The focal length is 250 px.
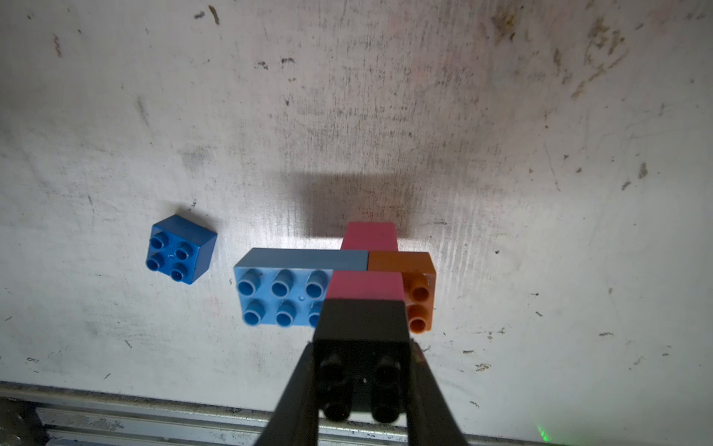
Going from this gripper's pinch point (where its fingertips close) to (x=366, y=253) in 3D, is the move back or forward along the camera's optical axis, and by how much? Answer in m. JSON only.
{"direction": "forward", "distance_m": 0.032}

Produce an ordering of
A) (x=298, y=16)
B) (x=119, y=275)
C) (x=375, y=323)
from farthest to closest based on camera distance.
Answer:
(x=119, y=275), (x=298, y=16), (x=375, y=323)

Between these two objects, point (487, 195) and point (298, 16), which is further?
point (487, 195)

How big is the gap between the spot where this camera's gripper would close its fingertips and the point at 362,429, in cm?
18.8

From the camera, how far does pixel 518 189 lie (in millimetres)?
159

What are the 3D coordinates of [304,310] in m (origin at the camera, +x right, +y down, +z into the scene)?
(-0.028, 0.042, 0.121)

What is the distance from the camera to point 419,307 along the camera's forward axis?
0.378 ft

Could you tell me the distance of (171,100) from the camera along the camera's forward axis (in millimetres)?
151

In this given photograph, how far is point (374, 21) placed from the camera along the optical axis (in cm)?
13.5

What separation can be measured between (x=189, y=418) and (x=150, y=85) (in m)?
0.268

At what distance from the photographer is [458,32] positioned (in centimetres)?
13.5

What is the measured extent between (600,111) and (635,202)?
6.2 cm

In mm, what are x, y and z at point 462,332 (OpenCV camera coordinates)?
(78, 83, 194)

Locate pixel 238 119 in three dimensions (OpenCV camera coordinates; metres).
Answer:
(-0.076, -0.056, 0.153)

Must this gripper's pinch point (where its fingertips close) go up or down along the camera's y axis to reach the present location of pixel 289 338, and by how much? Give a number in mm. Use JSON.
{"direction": "down", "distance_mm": 41}

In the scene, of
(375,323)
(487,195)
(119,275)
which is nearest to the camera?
(375,323)

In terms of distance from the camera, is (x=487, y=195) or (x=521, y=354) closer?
(x=487, y=195)

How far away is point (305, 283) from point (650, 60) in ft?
0.705

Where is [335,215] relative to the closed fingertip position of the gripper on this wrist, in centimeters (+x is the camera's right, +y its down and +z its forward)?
(-1.9, -5.2, 7.4)

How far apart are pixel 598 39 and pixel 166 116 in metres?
0.251

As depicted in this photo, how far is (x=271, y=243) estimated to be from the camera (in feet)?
0.584

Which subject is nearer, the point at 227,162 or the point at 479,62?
the point at 479,62

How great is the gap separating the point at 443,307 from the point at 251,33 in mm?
207

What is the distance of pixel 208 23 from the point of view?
13.9 cm

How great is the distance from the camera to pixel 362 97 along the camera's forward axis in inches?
5.78

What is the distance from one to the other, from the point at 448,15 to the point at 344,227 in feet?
0.419

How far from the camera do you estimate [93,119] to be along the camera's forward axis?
0.512ft
